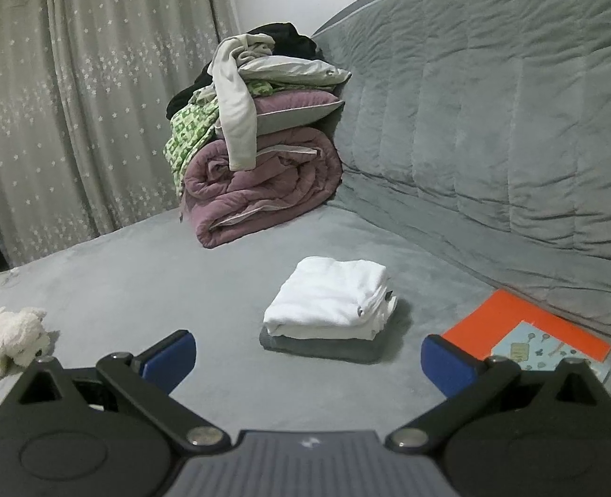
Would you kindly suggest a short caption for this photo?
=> Robot gripper facing folded clothes
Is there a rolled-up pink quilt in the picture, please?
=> Yes, there is a rolled-up pink quilt beneath the pile near the curtain.
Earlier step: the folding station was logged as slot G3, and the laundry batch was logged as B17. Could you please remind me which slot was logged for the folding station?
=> Slot G3
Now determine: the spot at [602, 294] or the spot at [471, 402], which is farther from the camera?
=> spot at [602, 294]
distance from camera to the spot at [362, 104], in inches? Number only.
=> 38.5
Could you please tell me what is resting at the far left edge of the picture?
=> A fluffy white plush toy
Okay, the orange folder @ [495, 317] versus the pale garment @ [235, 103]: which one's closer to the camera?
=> orange folder
